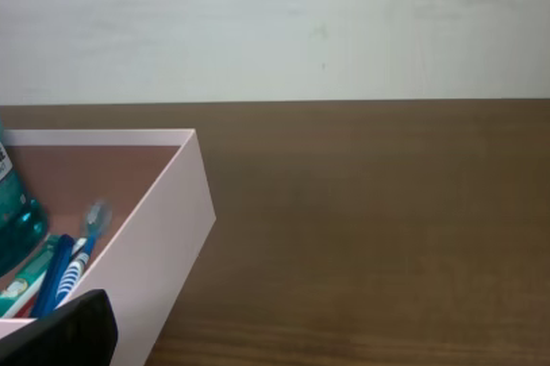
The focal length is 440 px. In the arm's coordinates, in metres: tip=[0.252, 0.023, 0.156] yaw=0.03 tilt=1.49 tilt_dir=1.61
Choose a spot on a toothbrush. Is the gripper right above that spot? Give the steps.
Toothbrush: at (99, 215)
Going straight down, the gripper lands: below the image
Offset right in the image ≈ -0.214 m
Offset up in the image ≈ 0.248 m
Image right, in the arm's axes = (cos(yaw), sin(yaw)) = (cos(0.03), sin(0.03)) = (1.000, 0.030)
Image up, in the arm's axes = (-sin(yaw), cos(yaw)) = (-0.030, 1.000)
Move = offset right × image right + offset up × image up = -0.214 × (1.000, 0.030) + 0.248 × (-0.030, 1.000) = (-0.221, 0.242) m
Goal = tip + move = (0.252, 0.023) + (-0.221, 0.242) = (0.031, 0.265) m
Distance to move = √((-0.221)² + 0.242²) = 0.328 m
Lined up (within 0.02 m)? 0.328 ≥ 0.02, so no
